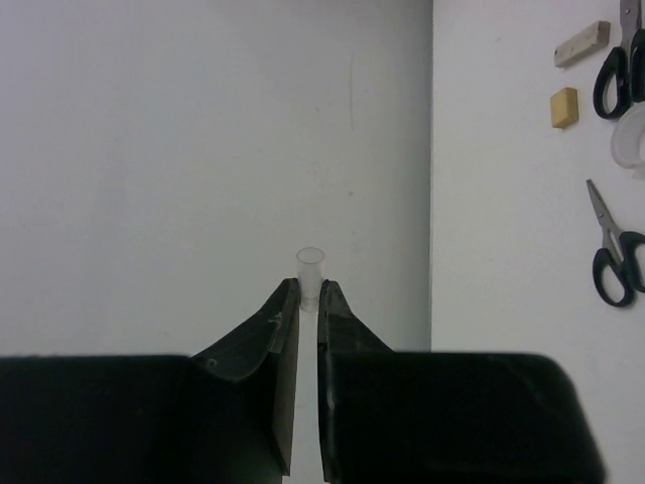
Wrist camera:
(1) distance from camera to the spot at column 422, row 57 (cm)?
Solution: I'd say 82.6 cm.
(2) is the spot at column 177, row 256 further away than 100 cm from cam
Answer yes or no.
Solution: No.
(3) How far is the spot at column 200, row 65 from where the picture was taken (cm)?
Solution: I'd estimate 76.5 cm.
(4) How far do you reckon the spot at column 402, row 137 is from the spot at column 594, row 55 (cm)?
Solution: Roughly 44.8 cm in a straight line.
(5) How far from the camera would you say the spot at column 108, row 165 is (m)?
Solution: Maybe 0.710 m.
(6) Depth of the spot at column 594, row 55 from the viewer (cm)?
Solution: Around 35.5 cm.
